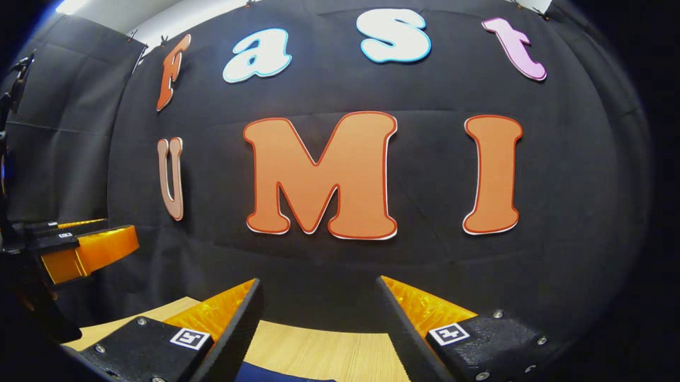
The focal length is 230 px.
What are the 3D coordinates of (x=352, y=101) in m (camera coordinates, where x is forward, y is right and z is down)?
(0.505, 0.033, -0.241)

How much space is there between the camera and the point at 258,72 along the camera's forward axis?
1.780 ft

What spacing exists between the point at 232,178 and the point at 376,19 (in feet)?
2.206

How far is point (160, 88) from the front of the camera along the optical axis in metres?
0.558

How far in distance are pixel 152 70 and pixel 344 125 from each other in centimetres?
78.7

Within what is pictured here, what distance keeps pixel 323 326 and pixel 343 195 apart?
47.5cm

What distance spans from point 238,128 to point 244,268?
457 millimetres

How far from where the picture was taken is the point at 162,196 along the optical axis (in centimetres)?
66.1

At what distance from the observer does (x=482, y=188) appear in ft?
1.556

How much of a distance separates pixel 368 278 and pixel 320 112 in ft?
1.593

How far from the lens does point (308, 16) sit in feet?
1.656

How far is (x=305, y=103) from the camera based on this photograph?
52.5cm

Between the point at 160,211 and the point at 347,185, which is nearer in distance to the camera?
the point at 347,185

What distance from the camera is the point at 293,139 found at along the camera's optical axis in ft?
1.732

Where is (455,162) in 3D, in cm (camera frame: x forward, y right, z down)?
(48.0, 27.2, -7.1)

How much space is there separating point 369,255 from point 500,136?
0.472 m

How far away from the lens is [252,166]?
553 millimetres

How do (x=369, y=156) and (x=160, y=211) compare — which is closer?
(x=369, y=156)

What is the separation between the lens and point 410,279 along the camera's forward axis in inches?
20.67

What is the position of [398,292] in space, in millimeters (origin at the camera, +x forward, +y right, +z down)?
(121, 36, 69)
